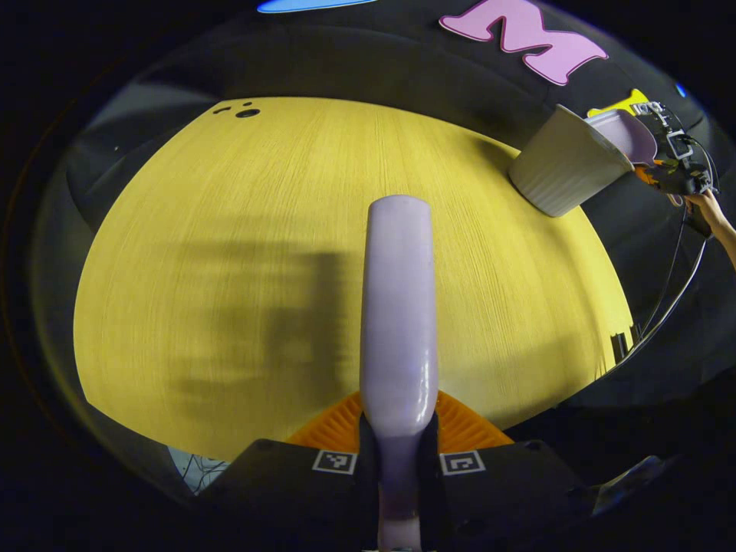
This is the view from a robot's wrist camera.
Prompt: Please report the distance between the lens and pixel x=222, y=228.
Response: Roughly 22.7 cm.

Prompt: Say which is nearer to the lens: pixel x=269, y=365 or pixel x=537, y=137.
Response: Pixel x=269, y=365.

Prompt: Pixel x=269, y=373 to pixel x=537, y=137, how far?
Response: Roughly 58.2 cm.

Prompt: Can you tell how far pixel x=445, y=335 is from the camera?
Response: Roughly 22.5 cm.

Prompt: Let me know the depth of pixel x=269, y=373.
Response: Roughly 17.7 cm.

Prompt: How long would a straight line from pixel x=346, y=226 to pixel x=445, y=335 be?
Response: Roughly 16.5 cm.

